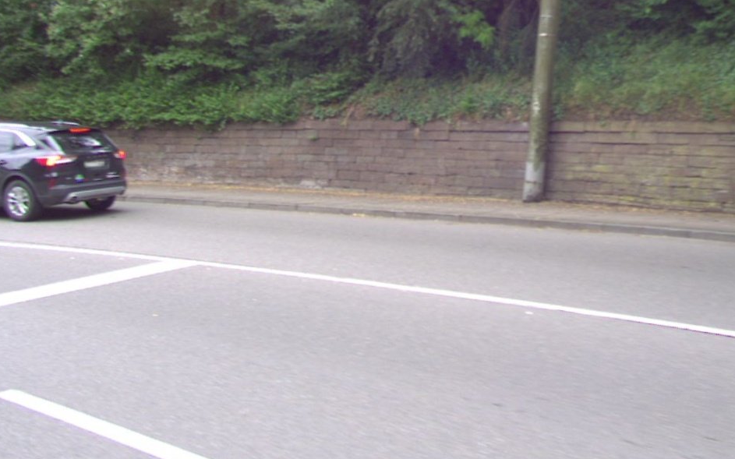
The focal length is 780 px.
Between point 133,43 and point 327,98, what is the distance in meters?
6.05

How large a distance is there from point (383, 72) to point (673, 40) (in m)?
6.74

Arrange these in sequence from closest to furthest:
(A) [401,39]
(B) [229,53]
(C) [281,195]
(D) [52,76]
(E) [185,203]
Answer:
(E) [185,203] → (C) [281,195] → (A) [401,39] → (B) [229,53] → (D) [52,76]

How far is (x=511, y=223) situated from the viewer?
38.7 feet

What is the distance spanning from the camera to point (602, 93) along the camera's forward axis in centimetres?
1426

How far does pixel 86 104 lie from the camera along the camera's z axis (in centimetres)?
2160

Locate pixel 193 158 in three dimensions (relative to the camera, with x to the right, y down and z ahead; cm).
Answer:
(-433, -177, 2033)

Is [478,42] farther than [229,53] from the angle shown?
No

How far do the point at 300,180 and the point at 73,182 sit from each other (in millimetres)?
6050

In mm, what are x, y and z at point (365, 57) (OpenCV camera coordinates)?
(-40, -3941, 18148)

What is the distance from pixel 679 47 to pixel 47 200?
1153 cm

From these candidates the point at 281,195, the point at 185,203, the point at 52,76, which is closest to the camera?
the point at 185,203

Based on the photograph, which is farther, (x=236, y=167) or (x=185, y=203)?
(x=236, y=167)

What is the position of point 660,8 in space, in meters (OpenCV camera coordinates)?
(5.74, -4.21, 14.40)

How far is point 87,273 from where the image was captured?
906 centimetres

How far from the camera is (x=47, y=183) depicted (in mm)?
13609

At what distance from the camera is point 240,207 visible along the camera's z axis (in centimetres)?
1512

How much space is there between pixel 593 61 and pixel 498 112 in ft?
7.15

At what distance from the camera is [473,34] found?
1613 centimetres

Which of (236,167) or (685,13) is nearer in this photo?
(685,13)

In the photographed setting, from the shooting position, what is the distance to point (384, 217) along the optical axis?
1328 cm

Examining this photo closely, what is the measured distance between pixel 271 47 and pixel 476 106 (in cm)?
661

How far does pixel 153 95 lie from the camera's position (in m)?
20.8
